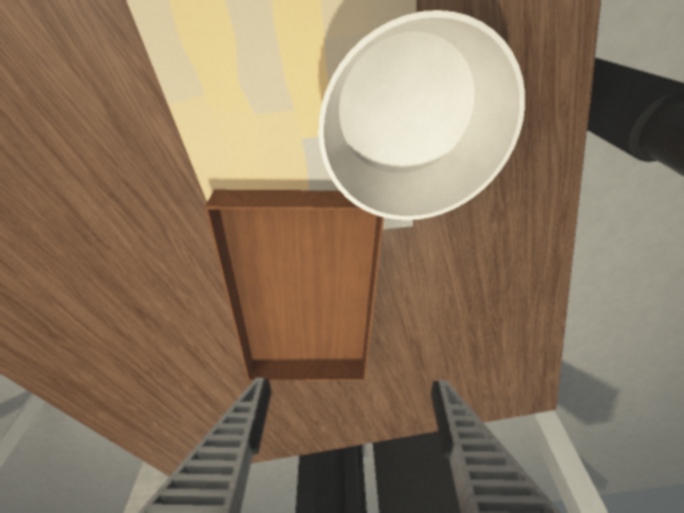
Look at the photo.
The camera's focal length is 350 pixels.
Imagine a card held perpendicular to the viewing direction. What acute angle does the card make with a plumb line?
52°.
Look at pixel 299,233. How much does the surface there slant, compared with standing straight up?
90°.
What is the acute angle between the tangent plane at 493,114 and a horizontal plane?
76°.
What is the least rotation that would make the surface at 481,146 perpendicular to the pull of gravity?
76°.
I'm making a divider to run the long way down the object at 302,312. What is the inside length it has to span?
15.0 inches.
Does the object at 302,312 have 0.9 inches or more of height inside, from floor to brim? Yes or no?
Yes.
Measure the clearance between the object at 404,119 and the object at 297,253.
0.5 inches.
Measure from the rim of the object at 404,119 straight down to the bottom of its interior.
3.1 inches.
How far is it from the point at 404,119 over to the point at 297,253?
9.7 inches.
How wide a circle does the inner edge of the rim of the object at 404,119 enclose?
7.7 inches.
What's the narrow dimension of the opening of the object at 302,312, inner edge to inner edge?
8.7 inches.
